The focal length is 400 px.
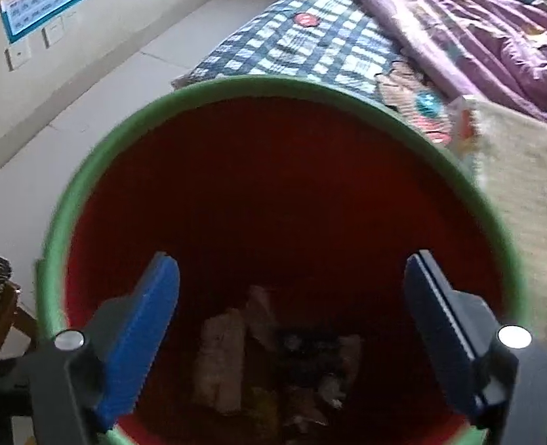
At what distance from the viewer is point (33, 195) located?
1.194 metres

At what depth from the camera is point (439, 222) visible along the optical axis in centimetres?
23.9

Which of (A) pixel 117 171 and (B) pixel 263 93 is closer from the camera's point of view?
(A) pixel 117 171

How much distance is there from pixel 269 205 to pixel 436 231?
123mm

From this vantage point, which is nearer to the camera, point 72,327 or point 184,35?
point 72,327

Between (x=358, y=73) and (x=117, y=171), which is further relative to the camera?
(x=358, y=73)

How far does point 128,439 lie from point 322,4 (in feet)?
4.241

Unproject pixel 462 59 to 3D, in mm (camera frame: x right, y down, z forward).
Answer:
(538, -448, 988)

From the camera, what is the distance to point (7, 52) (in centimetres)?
105.8

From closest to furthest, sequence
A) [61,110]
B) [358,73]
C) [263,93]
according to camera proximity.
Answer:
[263,93] → [358,73] → [61,110]

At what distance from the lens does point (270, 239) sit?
1.073 ft

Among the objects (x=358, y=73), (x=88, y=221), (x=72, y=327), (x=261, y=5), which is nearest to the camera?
(x=72, y=327)

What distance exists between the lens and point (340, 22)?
1.085 metres

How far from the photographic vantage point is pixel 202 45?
1.772 m

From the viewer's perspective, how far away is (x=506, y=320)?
0.167m

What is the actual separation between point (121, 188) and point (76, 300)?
0.231 feet

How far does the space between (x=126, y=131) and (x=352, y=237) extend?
0.179m

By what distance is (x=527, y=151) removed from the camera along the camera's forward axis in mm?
326

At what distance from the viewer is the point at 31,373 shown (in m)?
0.065

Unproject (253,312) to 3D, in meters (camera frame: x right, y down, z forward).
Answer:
(-0.019, 0.083, 0.367)

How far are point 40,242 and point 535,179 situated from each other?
1241 mm

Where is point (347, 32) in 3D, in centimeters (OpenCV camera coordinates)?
(21.3, -54.3, 105.9)

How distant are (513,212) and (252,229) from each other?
20.9 centimetres
